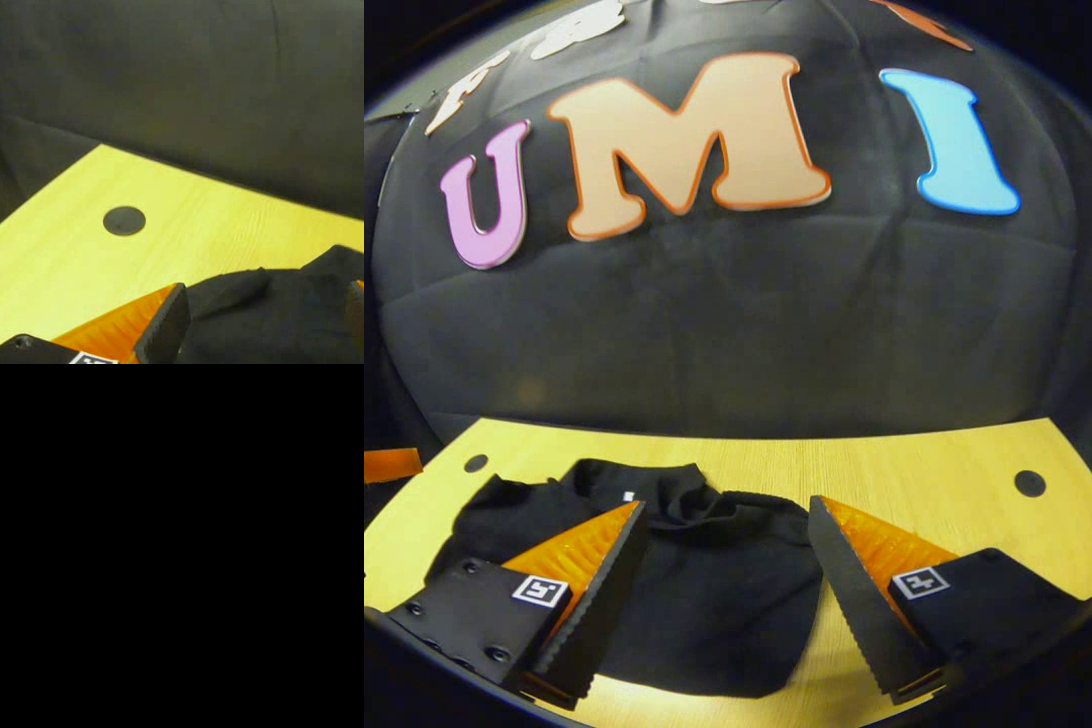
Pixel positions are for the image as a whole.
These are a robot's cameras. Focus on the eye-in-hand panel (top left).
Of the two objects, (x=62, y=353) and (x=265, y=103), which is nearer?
(x=62, y=353)

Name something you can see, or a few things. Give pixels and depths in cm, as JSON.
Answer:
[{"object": "yellow table", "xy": [55, 263], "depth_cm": 30.0}]

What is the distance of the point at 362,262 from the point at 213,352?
0.205 metres

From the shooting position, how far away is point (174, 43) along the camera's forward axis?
0.397 meters

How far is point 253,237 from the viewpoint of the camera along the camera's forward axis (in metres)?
0.346

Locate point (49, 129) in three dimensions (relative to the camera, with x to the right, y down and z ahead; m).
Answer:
(-0.252, -0.102, 0.546)

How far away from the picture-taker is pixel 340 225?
1.189 ft

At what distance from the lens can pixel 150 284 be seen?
0.947 feet

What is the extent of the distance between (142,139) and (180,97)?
0.103 metres

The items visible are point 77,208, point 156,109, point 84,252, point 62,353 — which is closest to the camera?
point 62,353

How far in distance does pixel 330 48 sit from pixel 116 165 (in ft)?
1.121

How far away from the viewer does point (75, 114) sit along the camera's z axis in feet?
1.689

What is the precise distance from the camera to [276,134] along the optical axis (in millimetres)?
415

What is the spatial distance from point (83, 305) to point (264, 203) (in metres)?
0.259

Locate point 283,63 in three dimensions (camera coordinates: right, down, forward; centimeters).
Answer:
(12.3, -17.2, 35.9)

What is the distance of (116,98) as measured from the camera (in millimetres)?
474

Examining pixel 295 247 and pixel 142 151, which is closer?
pixel 295 247

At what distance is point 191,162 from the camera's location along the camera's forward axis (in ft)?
1.611
